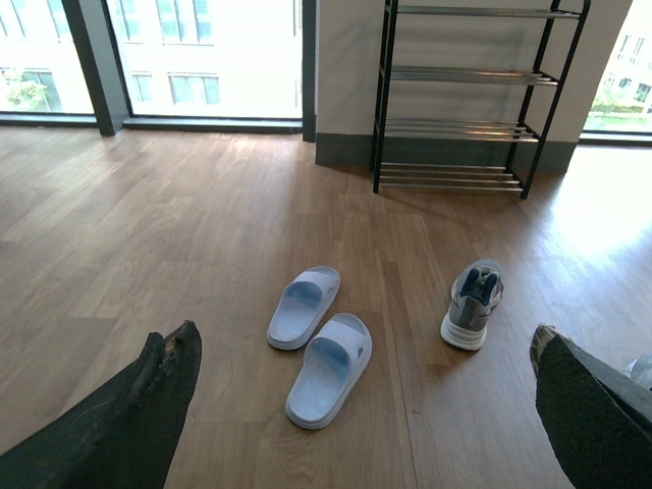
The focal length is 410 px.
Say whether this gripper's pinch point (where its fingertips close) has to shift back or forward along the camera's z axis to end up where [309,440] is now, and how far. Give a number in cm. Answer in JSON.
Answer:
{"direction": "forward", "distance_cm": 50.9}

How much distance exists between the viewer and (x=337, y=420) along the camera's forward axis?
64.3cm

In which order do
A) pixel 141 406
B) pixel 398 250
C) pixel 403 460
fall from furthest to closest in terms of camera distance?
pixel 398 250 > pixel 403 460 > pixel 141 406

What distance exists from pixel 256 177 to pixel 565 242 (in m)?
0.979

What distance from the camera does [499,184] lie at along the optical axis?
136.5 centimetres

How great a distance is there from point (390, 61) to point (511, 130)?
501 mm

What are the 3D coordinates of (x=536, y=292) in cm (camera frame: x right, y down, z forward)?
(46.3, 9.4, 89.1)

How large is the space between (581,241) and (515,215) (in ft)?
0.610

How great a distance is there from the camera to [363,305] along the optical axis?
85.5 cm

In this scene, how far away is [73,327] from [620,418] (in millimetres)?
907

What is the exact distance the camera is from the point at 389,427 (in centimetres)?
63.4

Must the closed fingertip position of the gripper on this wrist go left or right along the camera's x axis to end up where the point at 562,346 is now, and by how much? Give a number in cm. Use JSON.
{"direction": "right", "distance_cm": 4.4}

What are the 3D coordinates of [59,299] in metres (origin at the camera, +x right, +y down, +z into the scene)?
(-0.571, 0.105, 0.864)

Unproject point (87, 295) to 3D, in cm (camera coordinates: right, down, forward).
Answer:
(-51.5, 9.9, 87.0)

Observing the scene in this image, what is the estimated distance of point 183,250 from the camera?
1.029 metres

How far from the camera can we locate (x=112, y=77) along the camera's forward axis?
180.2 cm

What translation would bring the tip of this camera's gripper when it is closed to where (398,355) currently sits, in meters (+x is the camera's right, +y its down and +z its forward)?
(0.125, 0.172, 0.648)

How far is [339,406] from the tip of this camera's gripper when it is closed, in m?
0.576

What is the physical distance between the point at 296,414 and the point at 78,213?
3.226ft

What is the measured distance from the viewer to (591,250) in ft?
3.409

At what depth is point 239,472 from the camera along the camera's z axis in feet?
1.860

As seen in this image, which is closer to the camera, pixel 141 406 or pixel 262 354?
pixel 141 406

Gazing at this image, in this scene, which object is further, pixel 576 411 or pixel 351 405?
pixel 351 405

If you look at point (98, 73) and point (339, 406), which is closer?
point (339, 406)

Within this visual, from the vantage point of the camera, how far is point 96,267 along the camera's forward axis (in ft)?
3.165

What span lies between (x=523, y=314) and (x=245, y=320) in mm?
568

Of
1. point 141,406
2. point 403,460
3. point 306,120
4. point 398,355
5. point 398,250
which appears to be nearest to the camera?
point 141,406
